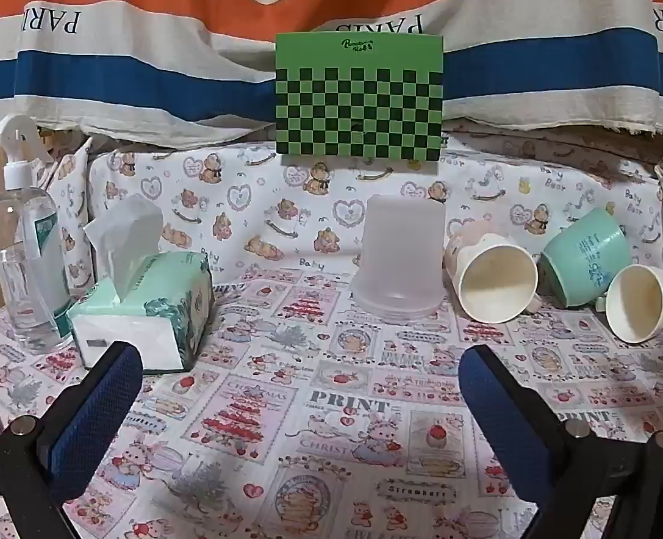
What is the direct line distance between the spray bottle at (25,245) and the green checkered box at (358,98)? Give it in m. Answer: 0.342 metres
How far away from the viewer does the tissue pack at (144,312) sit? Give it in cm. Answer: 24.4 centimetres
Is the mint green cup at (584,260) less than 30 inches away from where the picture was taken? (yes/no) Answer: Yes
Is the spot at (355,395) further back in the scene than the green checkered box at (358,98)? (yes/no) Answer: No
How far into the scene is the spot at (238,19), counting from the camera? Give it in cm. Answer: 39.6 centimetres
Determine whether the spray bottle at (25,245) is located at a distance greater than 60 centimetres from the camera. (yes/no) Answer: No
